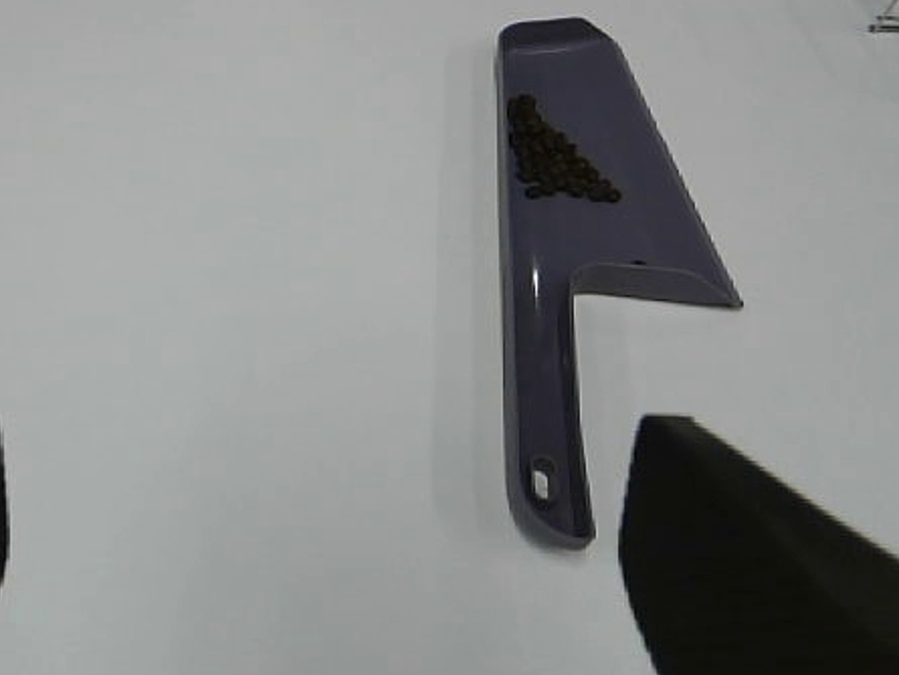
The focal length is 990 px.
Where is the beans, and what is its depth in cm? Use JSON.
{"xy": [552, 156], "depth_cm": 51.5}
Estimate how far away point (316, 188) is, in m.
0.503
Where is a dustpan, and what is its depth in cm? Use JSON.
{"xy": [552, 366], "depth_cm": 42.8}
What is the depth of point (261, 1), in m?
0.600
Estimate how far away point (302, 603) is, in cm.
36.9
